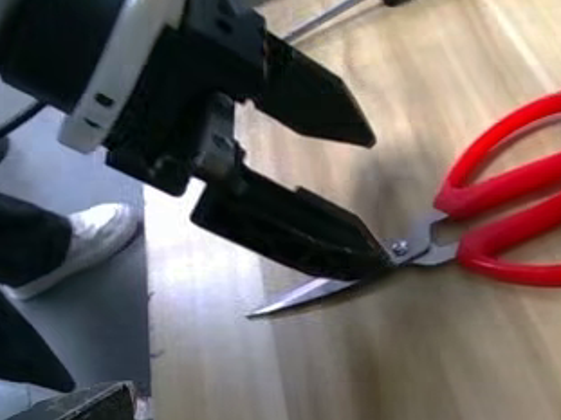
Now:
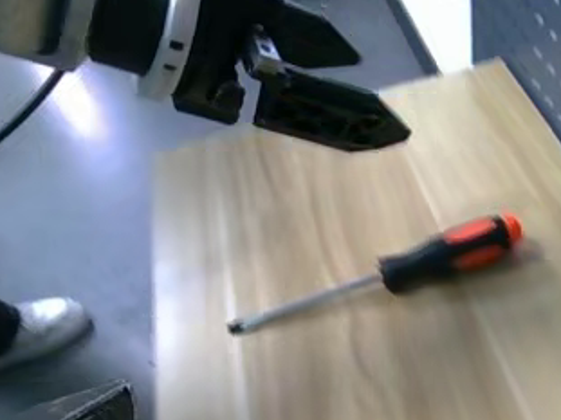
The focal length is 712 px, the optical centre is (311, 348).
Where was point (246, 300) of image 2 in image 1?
hidden
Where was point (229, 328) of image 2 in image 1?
hidden
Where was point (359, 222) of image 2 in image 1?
out of view
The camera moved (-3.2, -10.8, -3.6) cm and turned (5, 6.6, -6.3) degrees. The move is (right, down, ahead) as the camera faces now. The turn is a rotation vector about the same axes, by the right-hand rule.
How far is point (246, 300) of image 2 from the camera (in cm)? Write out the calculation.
In image 1: hidden, so can't triangulate
Depth by eye ≈ 44.4 cm
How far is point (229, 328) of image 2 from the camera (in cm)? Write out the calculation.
In image 1: hidden, so can't triangulate
Depth by eye ≈ 42.7 cm
